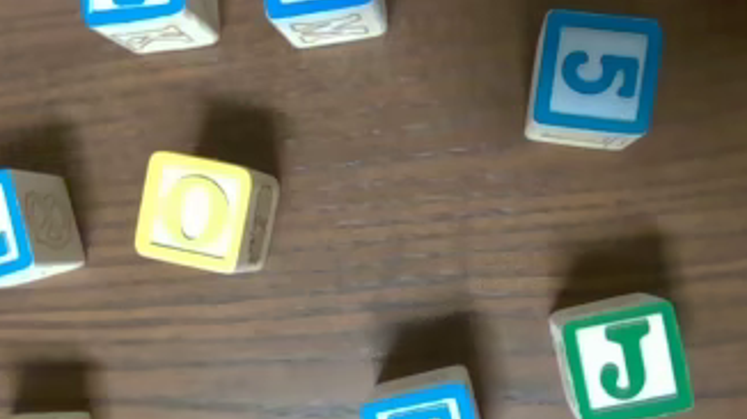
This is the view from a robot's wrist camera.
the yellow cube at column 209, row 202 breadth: 37 millimeters
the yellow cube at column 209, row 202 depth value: 206 millimeters
